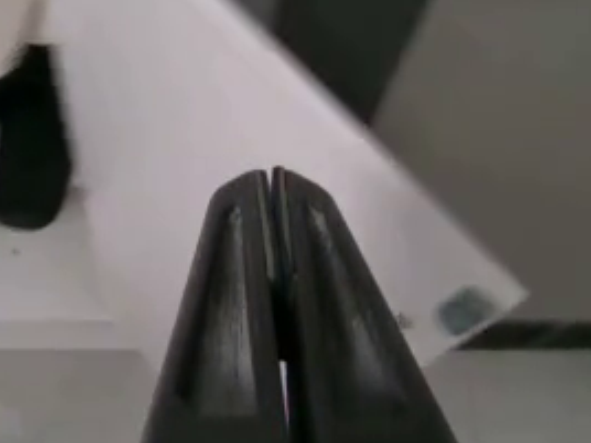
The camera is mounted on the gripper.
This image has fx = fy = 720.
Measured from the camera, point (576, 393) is 116.5 cm away.
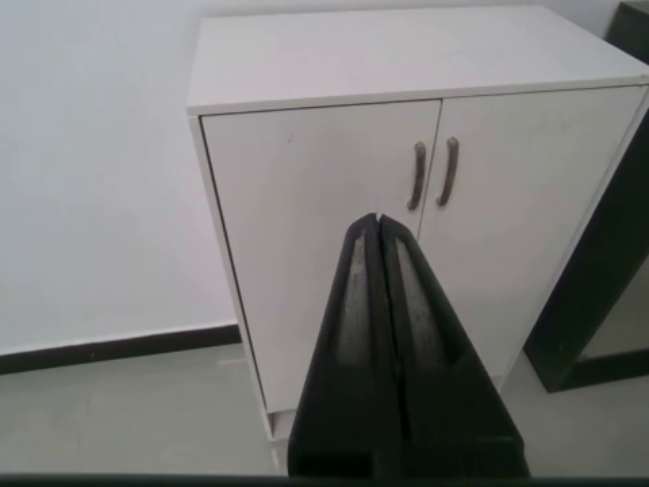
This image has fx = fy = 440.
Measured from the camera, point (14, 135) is 72.8 cm away.
